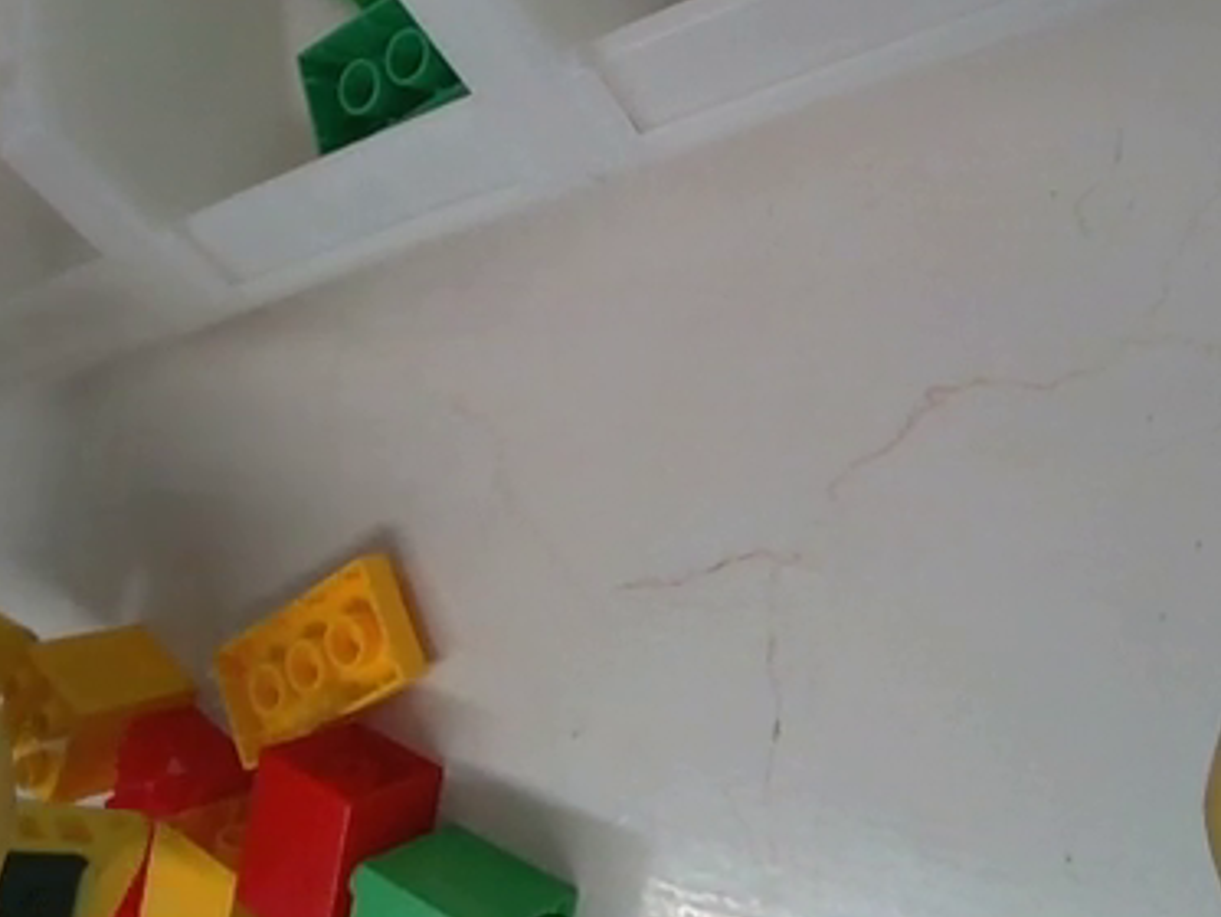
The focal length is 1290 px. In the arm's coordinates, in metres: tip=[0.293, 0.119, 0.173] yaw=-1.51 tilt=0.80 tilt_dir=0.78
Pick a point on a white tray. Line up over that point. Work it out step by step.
White tray: pixel (846, 24)
Spot straight below the gripper: (1118, 552)
Gap right in the picture ≈ -0.034 m
Gap up in the picture ≈ 0.091 m
Picture right, in the arm's axes = (cos(yaw), sin(yaw)) = (cos(-1.51), sin(-1.51)) = (0.061, -0.998)
Picture up, in the arm's axes = (-sin(yaw), cos(yaw)) = (0.998, 0.061)
Move = gap right * picture right + gap up * picture up = -0.034 * (0.061, -0.998) + 0.091 * (0.998, 0.061) = (0.089, 0.039) m
Target = tip + move = (0.293, 0.119) + (0.089, 0.039) = (0.382, 0.158) m
Distance to move = sqrt(0.089^2 + 0.039^2) = 0.097 m
Lined up to begin with (within 0.02 m)? 0.097 >= 0.02, so no
